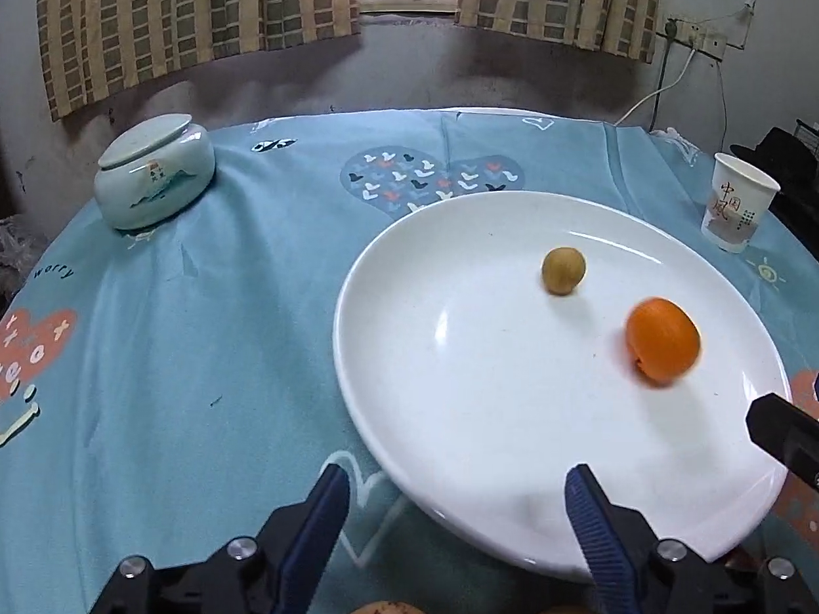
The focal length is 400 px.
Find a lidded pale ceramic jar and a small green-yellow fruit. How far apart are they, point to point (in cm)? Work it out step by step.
Lidded pale ceramic jar: at (153, 171), depth ~ 25.1 cm
Small green-yellow fruit: at (564, 269), depth ~ 23.0 cm
Gap in the image plane ~ 35.0 cm
Depth gap = 25.1 - 23.0 = 2.1 cm
Straight-line distance = sqrt(gap in the image plane**2 + depth gap**2) = sqrt(35.0**2 + 2.1**2) = 35.1 cm
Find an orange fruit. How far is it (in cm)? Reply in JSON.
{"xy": [663, 340], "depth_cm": 18.2}
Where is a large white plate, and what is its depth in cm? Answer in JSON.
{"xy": [455, 422], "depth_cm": 18.2}
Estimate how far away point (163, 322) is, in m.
0.212
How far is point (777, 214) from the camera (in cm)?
78.7
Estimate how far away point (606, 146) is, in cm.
42.3
